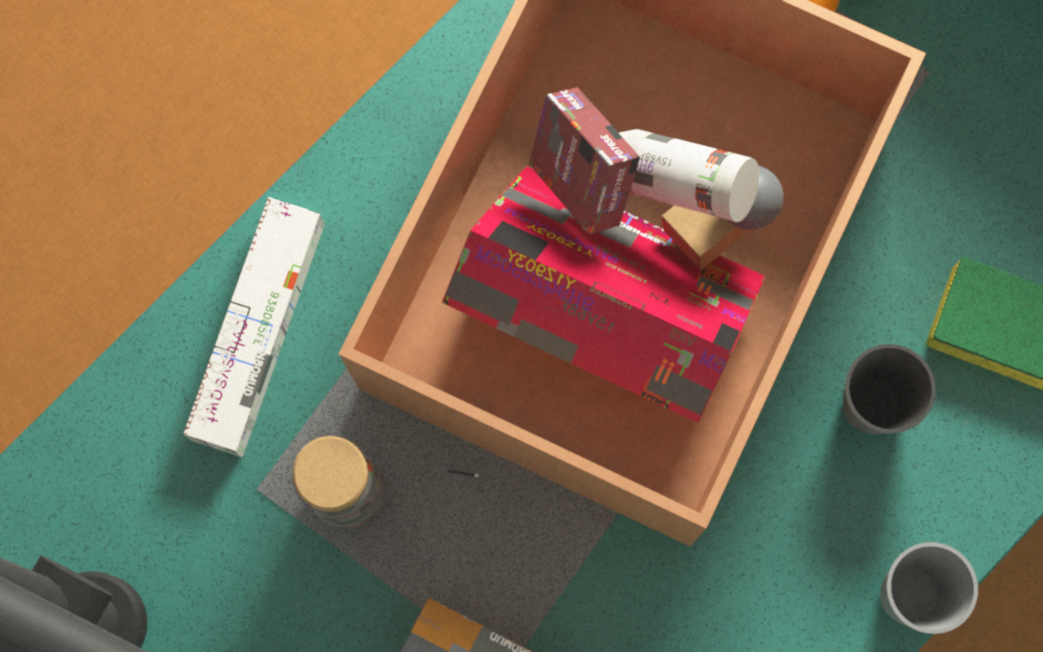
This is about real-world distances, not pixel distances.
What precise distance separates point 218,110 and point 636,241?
1.050m

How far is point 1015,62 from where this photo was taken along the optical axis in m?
1.747

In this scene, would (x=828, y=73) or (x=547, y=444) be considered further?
(x=828, y=73)

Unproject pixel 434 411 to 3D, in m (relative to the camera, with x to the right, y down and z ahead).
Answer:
(-0.067, 0.067, 1.602)

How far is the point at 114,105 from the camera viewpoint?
2.560 meters

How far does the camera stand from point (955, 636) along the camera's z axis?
243.1 centimetres

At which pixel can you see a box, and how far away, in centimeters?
[604, 296], 153.5 centimeters

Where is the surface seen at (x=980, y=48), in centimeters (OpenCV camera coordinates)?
(38.9, -23.5, 174.9)

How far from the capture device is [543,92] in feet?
5.713

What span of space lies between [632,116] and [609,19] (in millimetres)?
88

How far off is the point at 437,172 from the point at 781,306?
33.1 centimetres

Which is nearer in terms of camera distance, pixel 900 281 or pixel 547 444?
pixel 547 444

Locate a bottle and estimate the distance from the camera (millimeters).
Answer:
(693, 175), 1534 millimeters

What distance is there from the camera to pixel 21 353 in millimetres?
2504

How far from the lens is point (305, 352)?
5.601 feet

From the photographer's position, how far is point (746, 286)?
1640mm

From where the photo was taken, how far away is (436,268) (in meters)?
1.715

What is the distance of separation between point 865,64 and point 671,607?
460mm
